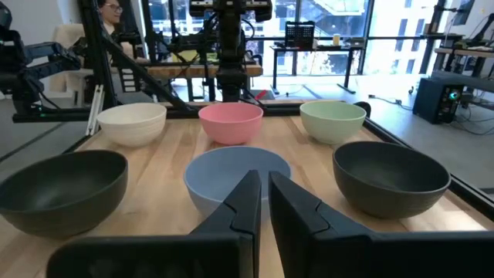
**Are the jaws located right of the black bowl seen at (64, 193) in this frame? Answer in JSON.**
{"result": true}

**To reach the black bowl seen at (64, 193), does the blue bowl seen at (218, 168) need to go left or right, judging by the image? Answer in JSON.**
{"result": "left"}

